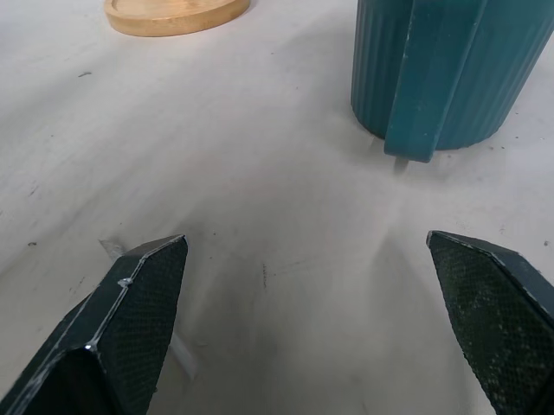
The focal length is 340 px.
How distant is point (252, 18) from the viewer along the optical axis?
0.833 feet

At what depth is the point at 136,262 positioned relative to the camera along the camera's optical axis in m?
0.073

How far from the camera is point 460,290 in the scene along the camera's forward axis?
0.082 meters

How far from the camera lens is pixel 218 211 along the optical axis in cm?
13.1

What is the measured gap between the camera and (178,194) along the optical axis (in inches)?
5.48

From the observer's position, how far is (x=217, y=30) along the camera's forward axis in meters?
0.246

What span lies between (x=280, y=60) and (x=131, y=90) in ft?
0.296

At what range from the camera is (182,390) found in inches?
3.56

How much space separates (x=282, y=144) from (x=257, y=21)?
145 mm

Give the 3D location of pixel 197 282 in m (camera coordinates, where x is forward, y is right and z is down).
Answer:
(0.112, -0.024, 0.025)

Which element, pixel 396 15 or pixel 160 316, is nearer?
pixel 160 316

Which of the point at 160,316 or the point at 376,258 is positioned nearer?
the point at 160,316

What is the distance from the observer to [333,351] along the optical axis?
3.72 inches

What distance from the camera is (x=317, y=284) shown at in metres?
0.108

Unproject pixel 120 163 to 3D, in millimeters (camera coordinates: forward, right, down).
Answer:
(154, -69, -20)

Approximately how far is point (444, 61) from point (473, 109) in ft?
0.128

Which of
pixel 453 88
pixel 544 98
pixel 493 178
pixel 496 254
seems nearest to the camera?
pixel 496 254

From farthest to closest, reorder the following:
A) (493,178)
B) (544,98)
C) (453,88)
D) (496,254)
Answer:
(544,98) > (493,178) > (453,88) > (496,254)

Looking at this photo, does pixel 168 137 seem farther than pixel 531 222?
Yes

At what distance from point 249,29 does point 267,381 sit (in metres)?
0.230

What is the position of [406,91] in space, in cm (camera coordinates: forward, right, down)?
(11.3, 4.4, -3.9)

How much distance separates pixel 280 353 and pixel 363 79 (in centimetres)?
11.5

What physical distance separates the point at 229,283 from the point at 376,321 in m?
0.047
